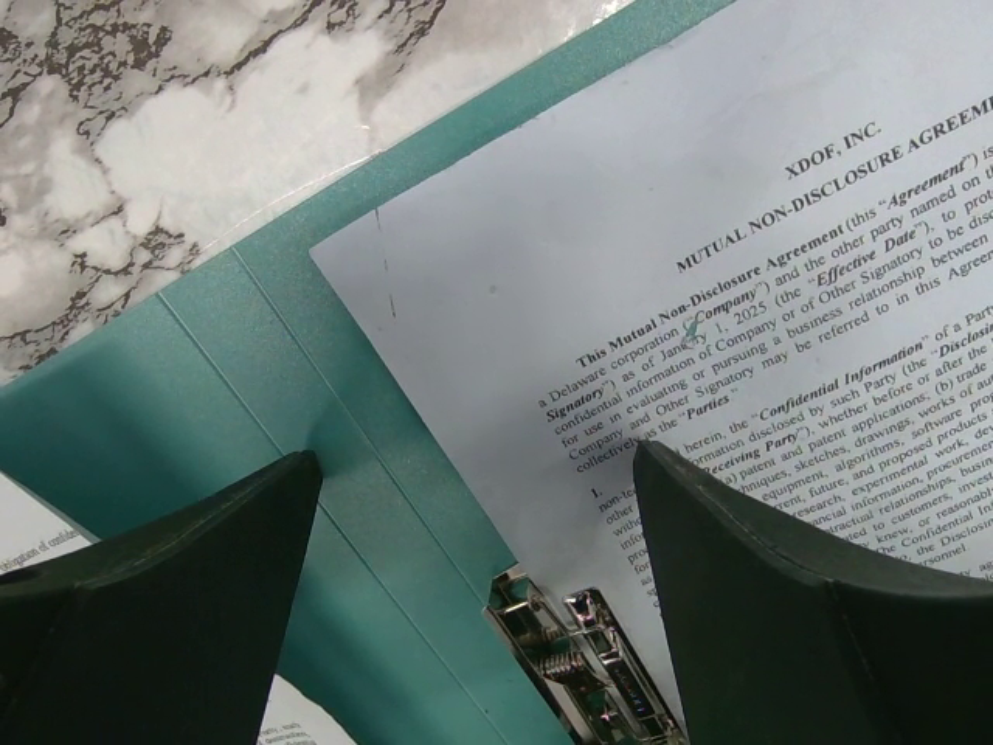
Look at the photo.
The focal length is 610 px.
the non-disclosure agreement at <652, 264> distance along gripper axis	2.1 cm.
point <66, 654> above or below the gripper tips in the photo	Below.
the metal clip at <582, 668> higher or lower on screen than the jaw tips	Lower.
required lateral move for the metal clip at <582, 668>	Right.
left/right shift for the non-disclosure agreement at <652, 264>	3.9 cm right.
